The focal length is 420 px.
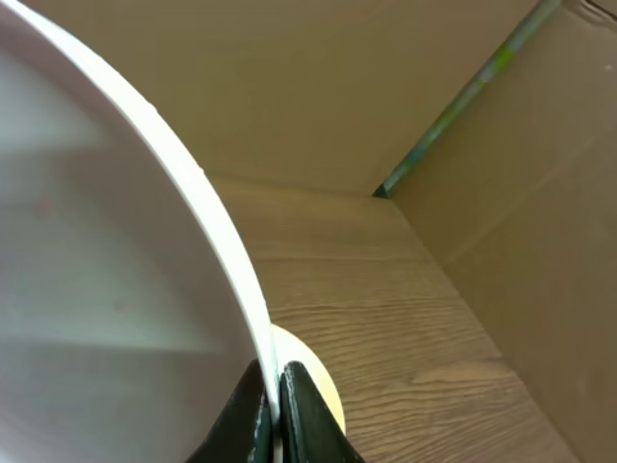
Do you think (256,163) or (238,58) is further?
(256,163)

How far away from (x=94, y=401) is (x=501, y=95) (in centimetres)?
78.4

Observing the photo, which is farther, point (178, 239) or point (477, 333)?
point (477, 333)

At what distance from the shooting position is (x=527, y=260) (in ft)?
2.29

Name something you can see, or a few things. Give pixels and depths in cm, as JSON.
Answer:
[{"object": "white plate", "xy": [36, 232], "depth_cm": 10.5}, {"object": "cardboard wall", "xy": [382, 77], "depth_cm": 67.3}]

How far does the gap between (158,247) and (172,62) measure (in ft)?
1.57

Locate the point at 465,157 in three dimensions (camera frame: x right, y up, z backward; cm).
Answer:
(28.5, 13.5, -78.3)

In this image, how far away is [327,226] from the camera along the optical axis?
726mm

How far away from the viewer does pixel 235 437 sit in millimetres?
60

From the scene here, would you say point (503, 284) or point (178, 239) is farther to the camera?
point (503, 284)

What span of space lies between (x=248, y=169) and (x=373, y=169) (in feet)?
0.89

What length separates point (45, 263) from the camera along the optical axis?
108 millimetres

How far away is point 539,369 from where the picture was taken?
0.68 metres

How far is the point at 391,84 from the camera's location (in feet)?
2.27

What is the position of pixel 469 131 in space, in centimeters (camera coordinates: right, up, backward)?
(29.0, 18.1, -77.8)

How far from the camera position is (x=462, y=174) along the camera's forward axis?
2.589ft

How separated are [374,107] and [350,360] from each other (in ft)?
1.37

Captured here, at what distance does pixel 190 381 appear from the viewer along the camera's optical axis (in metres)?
0.11
